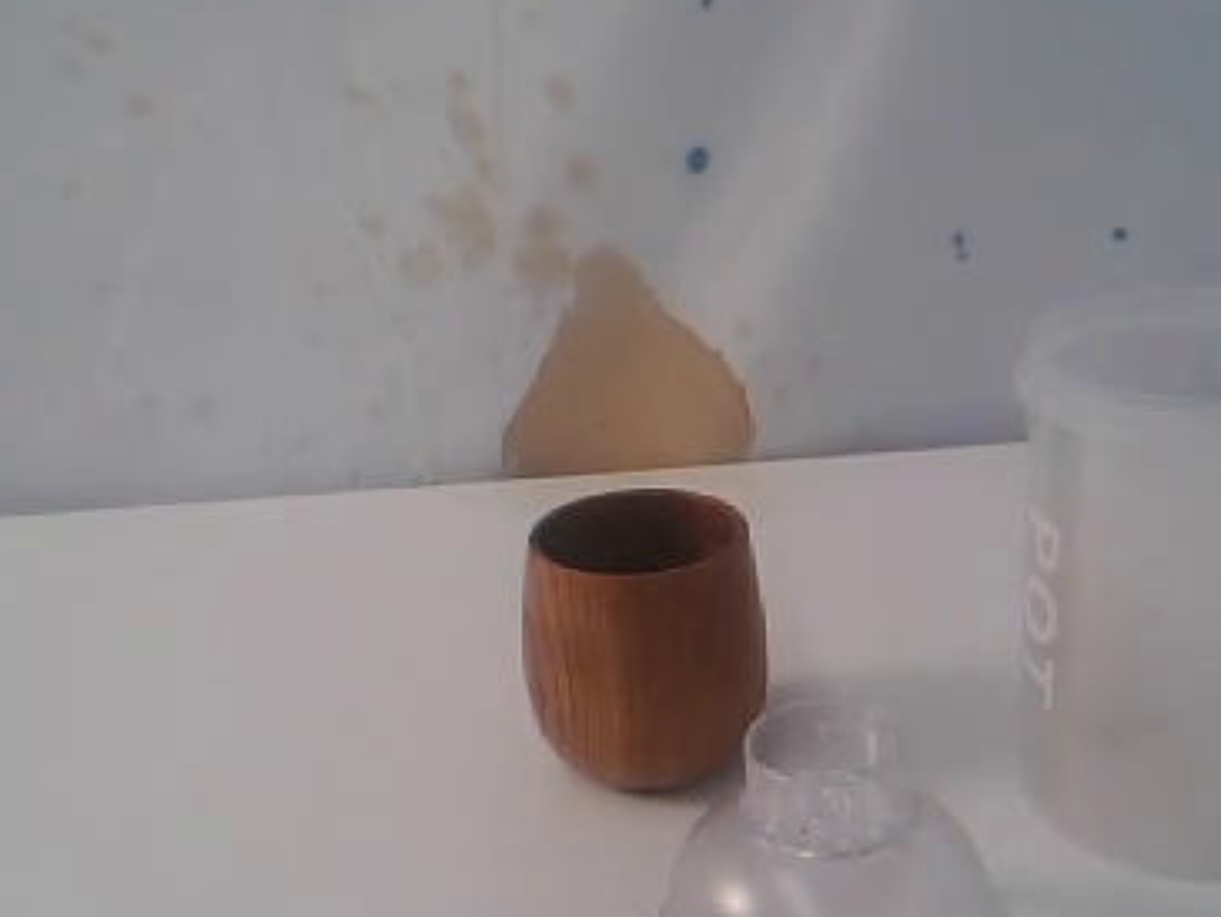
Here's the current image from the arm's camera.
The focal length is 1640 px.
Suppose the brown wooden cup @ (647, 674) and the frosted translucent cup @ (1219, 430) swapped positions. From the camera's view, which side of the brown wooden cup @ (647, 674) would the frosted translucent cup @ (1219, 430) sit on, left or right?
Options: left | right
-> left
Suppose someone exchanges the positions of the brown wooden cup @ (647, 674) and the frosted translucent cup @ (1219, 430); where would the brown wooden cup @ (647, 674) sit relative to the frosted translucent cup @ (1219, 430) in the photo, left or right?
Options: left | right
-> right
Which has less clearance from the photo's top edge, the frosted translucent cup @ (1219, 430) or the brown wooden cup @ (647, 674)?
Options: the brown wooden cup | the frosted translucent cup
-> the frosted translucent cup
